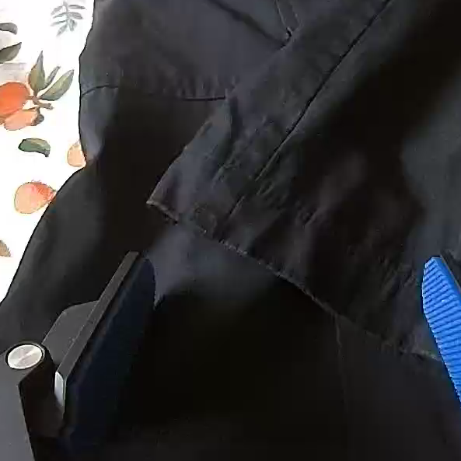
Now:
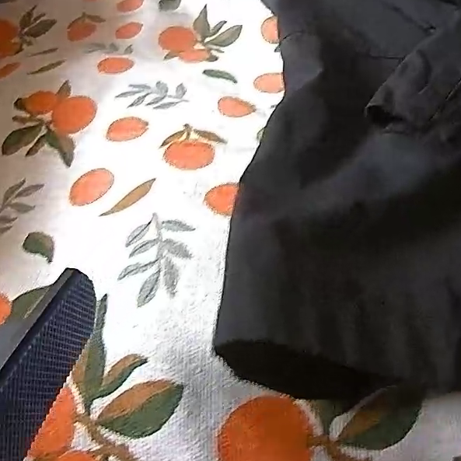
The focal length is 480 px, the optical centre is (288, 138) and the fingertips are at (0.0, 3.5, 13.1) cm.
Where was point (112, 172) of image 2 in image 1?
out of view
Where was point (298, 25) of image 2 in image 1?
[98, 77]
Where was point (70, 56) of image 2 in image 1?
out of view
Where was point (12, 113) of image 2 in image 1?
out of view
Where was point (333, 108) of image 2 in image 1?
[110, 206]
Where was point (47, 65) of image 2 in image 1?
out of view
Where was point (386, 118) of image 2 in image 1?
[170, 221]
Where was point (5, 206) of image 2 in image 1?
out of view
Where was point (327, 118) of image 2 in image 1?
[100, 226]
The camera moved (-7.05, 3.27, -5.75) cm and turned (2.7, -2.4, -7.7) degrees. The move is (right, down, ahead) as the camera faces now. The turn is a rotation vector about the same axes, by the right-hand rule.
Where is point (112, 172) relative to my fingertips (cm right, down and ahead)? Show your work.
In image 1: out of view, so can't triangulate
Depth ≈ 18.6 cm
Right of the camera ≈ -7.2 cm
Down from the camera ≈ 1.4 cm
Offset = (right, down, depth) - fingertips = (-7.2, 1.4, 18.6) - (0.0, 3.5, 13.1) = (-7.2, -2.1, 5.5) cm
Between the fingers? no
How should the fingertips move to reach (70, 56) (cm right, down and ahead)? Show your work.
In image 1: out of view, so can't triangulate
Depth ≈ 26.5 cm
Right of the camera ≈ -13.2 cm
Down from the camera ≈ -5.0 cm
Offset = (right, down, depth) - fingertips = (-13.2, -5.0, 26.5) - (0.0, 3.5, 13.1) = (-13.2, -8.5, 13.4) cm
Between the fingers? no
